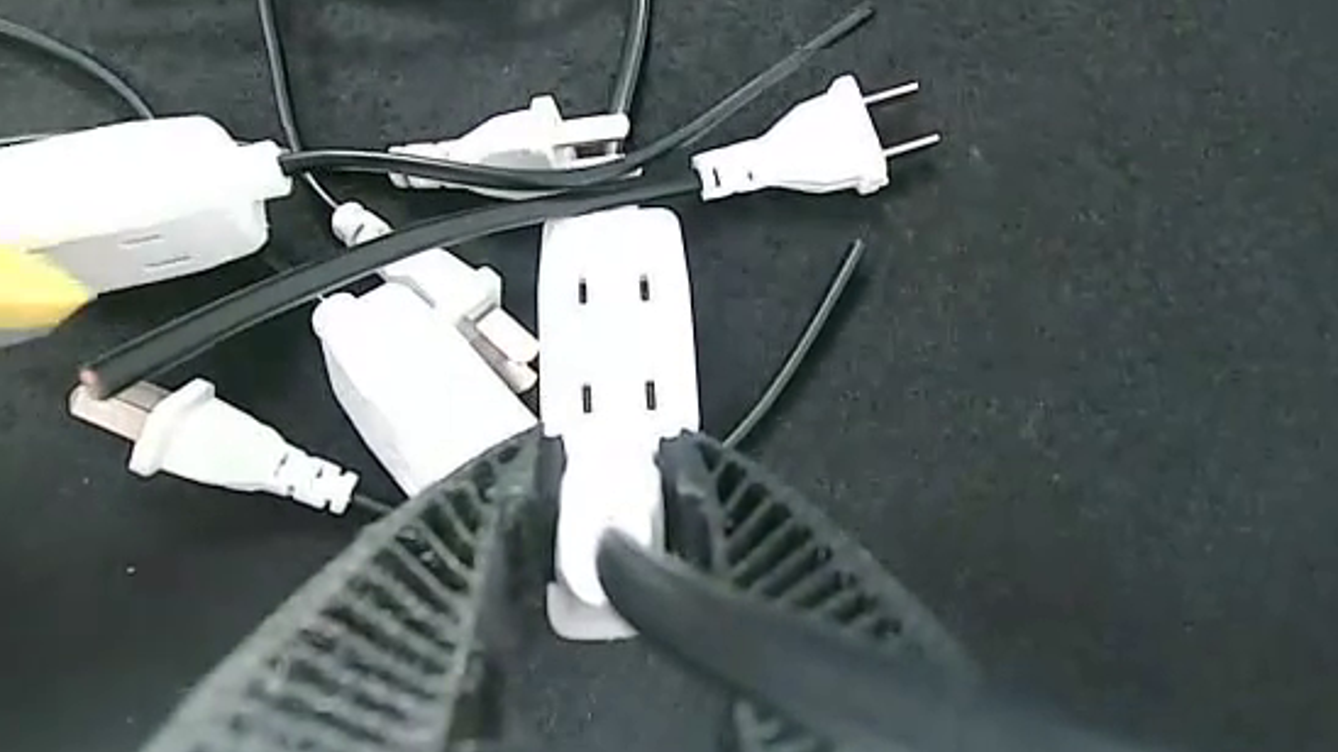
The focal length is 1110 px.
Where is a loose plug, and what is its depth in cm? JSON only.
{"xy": [794, 159], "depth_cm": 23.4}
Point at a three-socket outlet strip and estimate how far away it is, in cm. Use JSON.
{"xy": [616, 350], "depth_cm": 20.8}
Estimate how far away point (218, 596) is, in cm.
21.0
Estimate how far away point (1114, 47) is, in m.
0.254
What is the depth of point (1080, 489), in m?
0.223
